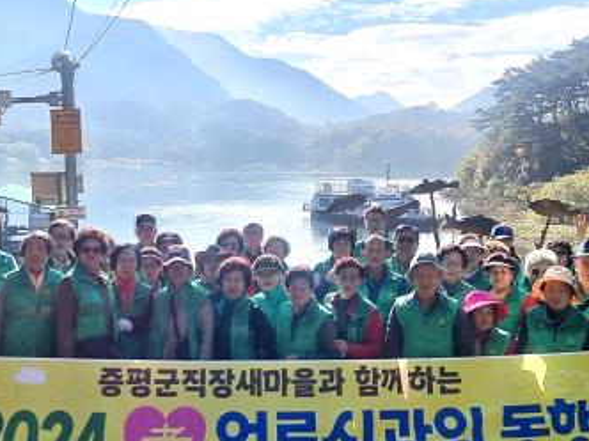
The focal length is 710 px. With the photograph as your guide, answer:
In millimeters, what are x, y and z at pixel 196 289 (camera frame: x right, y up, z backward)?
(-704, -483, -4914)

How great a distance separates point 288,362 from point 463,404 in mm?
1104

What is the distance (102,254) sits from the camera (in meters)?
4.74

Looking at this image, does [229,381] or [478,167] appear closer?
[229,381]

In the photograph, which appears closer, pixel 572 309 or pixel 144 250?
pixel 572 309

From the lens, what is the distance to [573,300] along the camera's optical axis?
4846 mm

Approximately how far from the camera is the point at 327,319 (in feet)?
15.5

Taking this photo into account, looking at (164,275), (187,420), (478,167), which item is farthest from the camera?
(478,167)

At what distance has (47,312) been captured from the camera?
4607mm

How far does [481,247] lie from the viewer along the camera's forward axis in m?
6.13

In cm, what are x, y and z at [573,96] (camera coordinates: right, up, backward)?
(2428, 1093, -6443)

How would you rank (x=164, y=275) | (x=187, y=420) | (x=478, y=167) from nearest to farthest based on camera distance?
(x=187, y=420) → (x=164, y=275) → (x=478, y=167)

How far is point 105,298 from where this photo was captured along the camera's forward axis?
4703mm

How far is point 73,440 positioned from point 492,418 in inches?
100

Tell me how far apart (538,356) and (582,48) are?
231ft

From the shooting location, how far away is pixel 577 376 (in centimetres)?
451

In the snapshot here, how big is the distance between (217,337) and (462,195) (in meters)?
69.0

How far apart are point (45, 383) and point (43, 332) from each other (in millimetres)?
437

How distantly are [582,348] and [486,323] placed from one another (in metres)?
0.59

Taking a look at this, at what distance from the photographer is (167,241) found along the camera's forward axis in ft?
22.0

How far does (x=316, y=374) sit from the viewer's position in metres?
4.48

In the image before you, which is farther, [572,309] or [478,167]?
[478,167]

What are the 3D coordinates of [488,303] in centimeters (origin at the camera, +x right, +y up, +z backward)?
(125, -55, -475)
